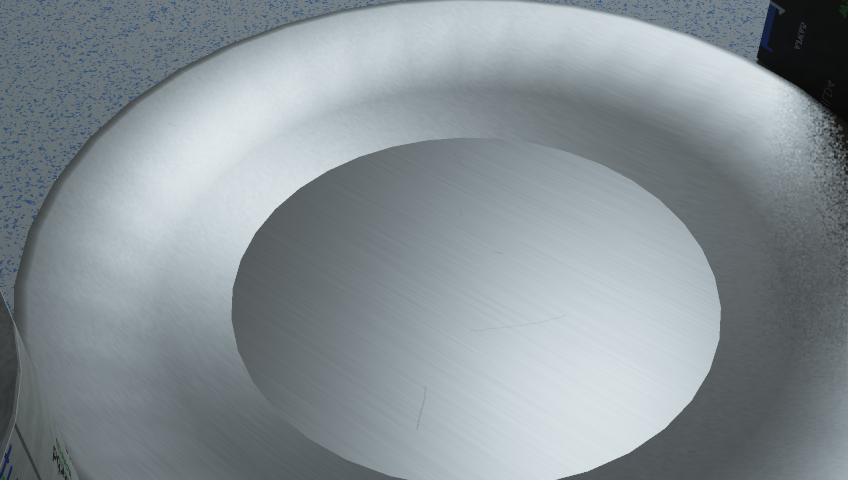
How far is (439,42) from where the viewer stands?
1.022 feet

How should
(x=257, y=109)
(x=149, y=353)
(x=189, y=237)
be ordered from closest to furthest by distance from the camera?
(x=149, y=353), (x=189, y=237), (x=257, y=109)

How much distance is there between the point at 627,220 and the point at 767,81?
2.25 inches

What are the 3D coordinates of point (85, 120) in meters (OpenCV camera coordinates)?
(-0.103, -0.036, 0.315)

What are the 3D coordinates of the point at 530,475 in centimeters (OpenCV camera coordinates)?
(2.2, 4.9, 21.4)

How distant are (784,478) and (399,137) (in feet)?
0.482

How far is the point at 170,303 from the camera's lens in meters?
0.244

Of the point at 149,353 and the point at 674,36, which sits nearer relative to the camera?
the point at 149,353

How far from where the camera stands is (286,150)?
28.9 cm

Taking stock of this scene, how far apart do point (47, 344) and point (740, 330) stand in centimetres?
15.5

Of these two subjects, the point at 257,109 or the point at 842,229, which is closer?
the point at 842,229

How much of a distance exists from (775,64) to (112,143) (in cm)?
20.3

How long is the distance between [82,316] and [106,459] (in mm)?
43

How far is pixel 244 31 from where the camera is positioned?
35.2 cm

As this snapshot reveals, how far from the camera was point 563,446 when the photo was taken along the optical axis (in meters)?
0.219

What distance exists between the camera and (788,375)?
0.736 feet

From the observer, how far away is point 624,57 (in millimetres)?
303

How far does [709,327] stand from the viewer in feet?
0.799

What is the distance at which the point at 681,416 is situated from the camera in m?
0.224

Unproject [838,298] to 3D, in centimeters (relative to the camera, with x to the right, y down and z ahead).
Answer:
(9.4, 1.3, 23.5)

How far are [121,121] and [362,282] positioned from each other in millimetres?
79

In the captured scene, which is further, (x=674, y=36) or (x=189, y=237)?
(x=674, y=36)

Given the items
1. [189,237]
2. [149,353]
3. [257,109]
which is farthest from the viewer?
[257,109]
